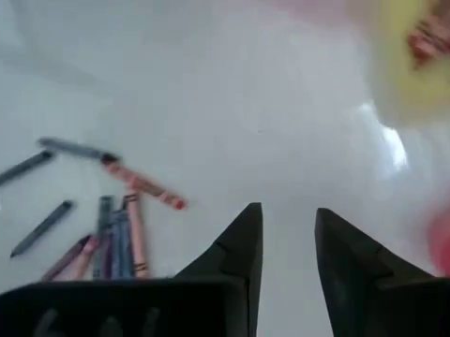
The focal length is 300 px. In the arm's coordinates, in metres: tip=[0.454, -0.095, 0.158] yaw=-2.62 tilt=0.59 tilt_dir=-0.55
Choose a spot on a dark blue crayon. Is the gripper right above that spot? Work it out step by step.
Dark blue crayon: pixel (54, 216)
Spot straight below the gripper: (325, 217)
Gap right in the image ≈ -0.263 m
Gap up in the image ≈ 0.000 m
Image right, in the arm's axes = (cos(yaw), sin(yaw)) = (cos(-2.62), sin(-2.62)) = (-0.867, -0.498)
Image up, in the arm's axes = (-sin(yaw), cos(yaw)) = (0.498, -0.867)
Move = gap right × image right + gap up × image up = -0.263 × (-0.867, -0.498) + 0.000 × (0.498, -0.867) = (0.228, 0.131) m
Target = tip + move = (0.454, -0.095) + (0.228, 0.131) = (0.682, 0.036) m
Distance to move = √(0.228² + 0.131²) = 0.263 m
Lined up (within 0.02 m)? 0.263 ≥ 0.02, so no
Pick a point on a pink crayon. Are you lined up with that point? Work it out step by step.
Pink crayon: pixel (136, 181)
Spot straight below the gripper: (325, 217)
Gap right in the image ≈ -0.164 m
Gap up in the image ≈ 0.032 m
Image right, in the arm's axes = (cos(yaw), sin(yaw)) = (cos(-2.62), sin(-2.62)) = (-0.867, -0.498)
Image up, in the arm's axes = (-sin(yaw), cos(yaw)) = (0.498, -0.867)
Move = gap right × image right + gap up × image up = -0.164 × (-0.867, -0.498) + 0.032 × (0.498, -0.867) = (0.158, 0.054) m
Target = tip + move = (0.454, -0.095) + (0.158, 0.054) = (0.612, -0.041) m
Distance to move = √(0.158² + 0.054²) = 0.167 m
Lined up (within 0.02 m)? 0.167 ≥ 0.02, so no
